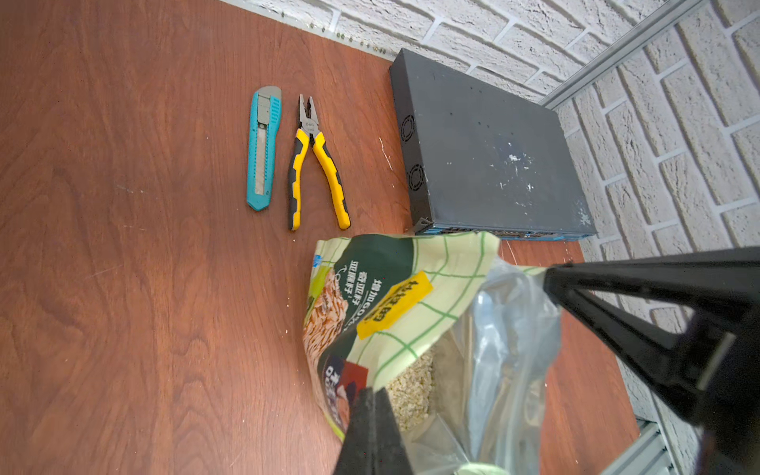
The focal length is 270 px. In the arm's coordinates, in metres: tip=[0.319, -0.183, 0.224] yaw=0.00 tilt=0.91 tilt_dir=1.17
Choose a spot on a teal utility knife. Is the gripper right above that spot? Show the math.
Teal utility knife: pixel (267, 97)
Spot straight below the gripper: (336, 383)
Offset right in the image ≈ -0.052 m
Offset up in the image ≈ 0.289 m
Image right, in the arm's axes = (cos(yaw), sin(yaw)) = (cos(0.00), sin(0.00)) = (1.000, 0.000)
Image up, in the arm's axes = (-sin(yaw), cos(yaw)) = (0.000, 1.000)
Move = offset right · image right + offset up · image up = -0.052 · (1.000, 0.000) + 0.289 · (0.000, 1.000) = (-0.052, 0.289) m
Target = tip + move = (0.319, -0.183) + (-0.052, 0.289) = (0.267, 0.106) m
Length of the move = √((-0.052)² + 0.289²) = 0.294 m
Lined up (within 0.02 m)? 0.294 ≥ 0.02, so no
